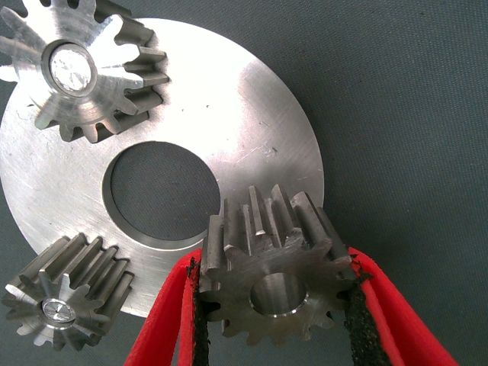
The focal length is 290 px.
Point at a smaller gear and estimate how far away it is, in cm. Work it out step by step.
Pixel: (274, 278)
Edges: (277, 186), (277, 344)
Apparent size = 344 - 186 = 158 px
Physical size: about 4.7 cm
Distance = focal length * physical size / apparent size = 290 * 4.7 / 158 = 8.6 cm
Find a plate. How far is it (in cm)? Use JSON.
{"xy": [252, 114], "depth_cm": 11.7}
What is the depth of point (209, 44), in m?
0.108
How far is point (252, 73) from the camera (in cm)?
11.2
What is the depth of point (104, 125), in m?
0.095
